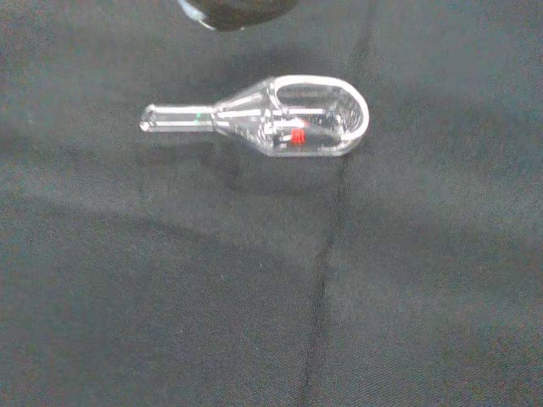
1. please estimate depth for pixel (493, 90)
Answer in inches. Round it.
11
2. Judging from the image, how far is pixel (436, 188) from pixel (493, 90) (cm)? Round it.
7
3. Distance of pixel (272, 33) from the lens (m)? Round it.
0.29
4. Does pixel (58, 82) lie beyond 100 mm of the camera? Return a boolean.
true
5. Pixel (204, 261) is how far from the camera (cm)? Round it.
22
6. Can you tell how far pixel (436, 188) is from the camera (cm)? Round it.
24
